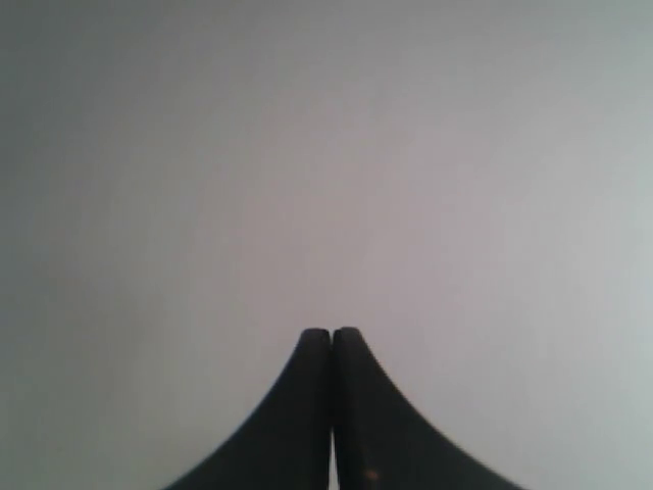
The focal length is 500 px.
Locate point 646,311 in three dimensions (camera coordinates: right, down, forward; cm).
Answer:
(45.0, 12.1, 71.1)

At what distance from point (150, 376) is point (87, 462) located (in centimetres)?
15.1

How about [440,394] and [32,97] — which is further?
[32,97]

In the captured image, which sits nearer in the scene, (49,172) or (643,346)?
(643,346)

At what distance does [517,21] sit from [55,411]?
0.902 metres

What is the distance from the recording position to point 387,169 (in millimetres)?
767

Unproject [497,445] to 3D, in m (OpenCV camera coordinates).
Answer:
(0.241, 0.307, 0.709)

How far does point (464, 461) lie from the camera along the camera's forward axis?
0.066 metres

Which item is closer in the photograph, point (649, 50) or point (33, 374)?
point (649, 50)

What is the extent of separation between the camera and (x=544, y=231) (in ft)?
2.415

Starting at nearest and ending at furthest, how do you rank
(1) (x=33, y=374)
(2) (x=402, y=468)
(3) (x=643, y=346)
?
(2) (x=402, y=468) < (3) (x=643, y=346) < (1) (x=33, y=374)

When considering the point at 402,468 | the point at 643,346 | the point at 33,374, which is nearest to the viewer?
the point at 402,468

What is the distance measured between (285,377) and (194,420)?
2.429ft

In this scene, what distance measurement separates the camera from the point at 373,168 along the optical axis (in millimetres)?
770

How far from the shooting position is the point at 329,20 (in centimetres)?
74.8

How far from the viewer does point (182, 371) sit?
30.43 inches

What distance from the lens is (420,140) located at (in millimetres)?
753

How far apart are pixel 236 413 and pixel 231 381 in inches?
1.86

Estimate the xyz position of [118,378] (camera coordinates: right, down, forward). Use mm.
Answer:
(-316, 234, 779)

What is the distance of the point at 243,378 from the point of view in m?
0.765

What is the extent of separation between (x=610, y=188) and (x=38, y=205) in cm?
87.2

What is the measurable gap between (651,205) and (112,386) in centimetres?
83.0

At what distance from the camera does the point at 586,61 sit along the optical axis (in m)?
0.730
